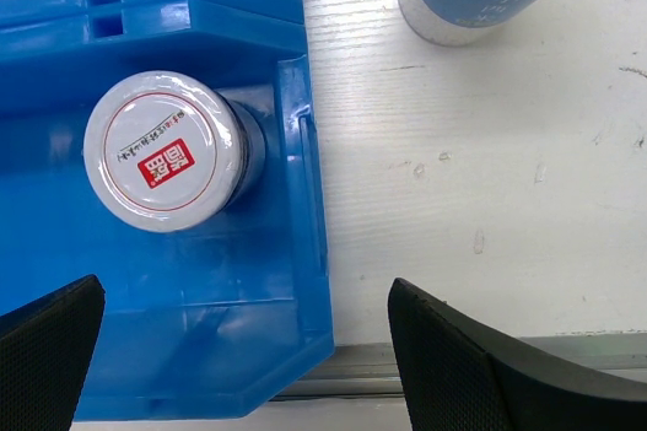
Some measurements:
Q1. I need the approach-axis distance from the fingertips to the blue bin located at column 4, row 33.
A1. 80 mm.

Q2. sideways offset the blue bin vs gripper
A2. 87 mm left.

